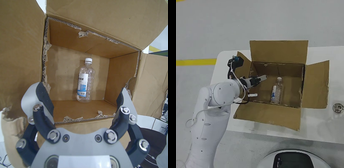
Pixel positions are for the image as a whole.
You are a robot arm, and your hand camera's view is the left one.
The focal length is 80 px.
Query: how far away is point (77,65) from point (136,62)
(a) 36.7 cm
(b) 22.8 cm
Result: (b)
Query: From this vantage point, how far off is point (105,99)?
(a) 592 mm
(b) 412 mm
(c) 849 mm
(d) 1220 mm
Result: (b)
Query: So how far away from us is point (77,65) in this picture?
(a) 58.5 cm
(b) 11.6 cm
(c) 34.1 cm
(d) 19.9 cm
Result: (c)
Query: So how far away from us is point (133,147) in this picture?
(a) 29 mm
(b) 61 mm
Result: (b)
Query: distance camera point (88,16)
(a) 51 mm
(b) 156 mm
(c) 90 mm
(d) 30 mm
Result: (b)
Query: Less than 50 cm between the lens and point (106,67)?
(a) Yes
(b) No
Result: (a)
